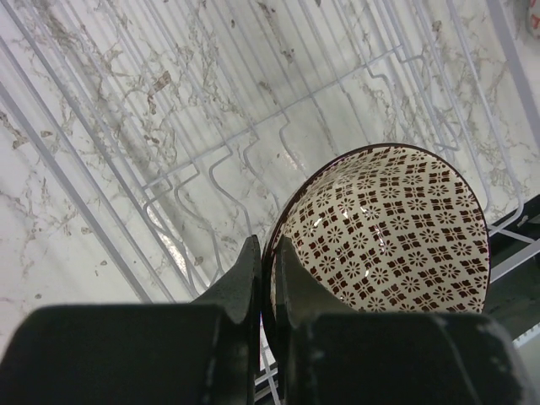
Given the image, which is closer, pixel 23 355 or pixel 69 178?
pixel 23 355

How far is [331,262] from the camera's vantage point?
0.610 ft

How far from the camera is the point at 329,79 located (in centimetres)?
32.3

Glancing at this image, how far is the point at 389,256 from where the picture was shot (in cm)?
18.7

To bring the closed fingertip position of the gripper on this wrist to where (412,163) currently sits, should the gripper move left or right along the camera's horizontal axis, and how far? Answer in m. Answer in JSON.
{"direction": "right", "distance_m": 0.064}

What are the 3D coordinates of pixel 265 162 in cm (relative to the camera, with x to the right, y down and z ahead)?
(-0.9, -4.0, 32.1)

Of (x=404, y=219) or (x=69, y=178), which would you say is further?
(x=69, y=178)

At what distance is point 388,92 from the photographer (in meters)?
0.336

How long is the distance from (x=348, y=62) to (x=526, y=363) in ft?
1.403

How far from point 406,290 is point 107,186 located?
26.0 centimetres

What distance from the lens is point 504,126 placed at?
0.367m

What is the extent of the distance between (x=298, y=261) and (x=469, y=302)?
107mm

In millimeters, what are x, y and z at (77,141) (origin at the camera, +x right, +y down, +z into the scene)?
(-173, -55, 287)

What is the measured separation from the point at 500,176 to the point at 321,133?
0.728 ft

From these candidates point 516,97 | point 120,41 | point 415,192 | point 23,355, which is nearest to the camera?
point 23,355

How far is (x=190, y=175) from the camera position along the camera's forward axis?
0.309 metres

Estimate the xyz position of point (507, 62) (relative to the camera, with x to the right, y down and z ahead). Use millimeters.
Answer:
(254, -155, 357)

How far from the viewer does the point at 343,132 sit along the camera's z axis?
33.2cm

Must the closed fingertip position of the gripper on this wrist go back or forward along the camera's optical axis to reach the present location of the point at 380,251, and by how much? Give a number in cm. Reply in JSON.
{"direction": "forward", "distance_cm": 4.0}

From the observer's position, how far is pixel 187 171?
12.15 inches

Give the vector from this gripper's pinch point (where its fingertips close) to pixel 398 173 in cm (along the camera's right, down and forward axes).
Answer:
(6.2, -3.3, 1.1)

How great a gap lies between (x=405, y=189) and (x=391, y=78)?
0.211 meters

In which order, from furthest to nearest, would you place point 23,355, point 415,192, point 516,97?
point 516,97 → point 415,192 → point 23,355

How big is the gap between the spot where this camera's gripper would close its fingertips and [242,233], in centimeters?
18.0

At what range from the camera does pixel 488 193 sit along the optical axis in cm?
37.4

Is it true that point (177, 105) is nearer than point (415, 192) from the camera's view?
No

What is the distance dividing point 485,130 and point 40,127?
0.443m
